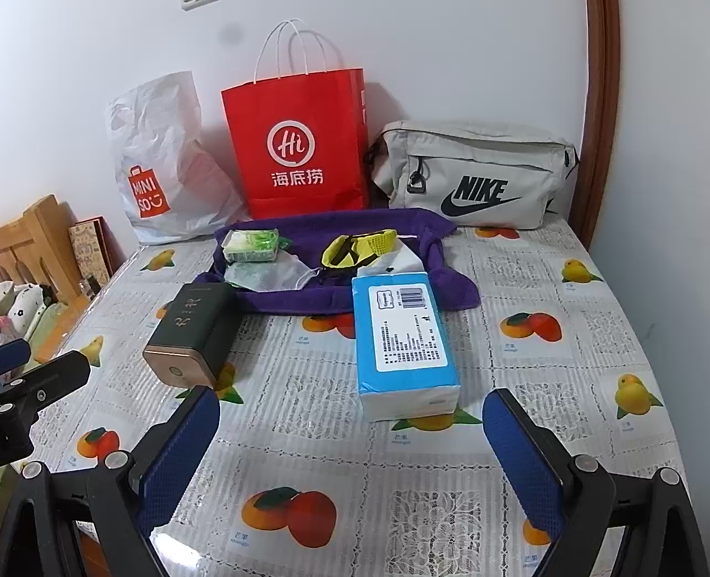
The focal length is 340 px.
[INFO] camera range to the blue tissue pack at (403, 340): 31.2 cm.
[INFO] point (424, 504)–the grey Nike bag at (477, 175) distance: 48.4 cm.
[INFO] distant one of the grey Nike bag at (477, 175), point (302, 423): The grey Nike bag at (477, 175).
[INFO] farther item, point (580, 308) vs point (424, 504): Point (580, 308).
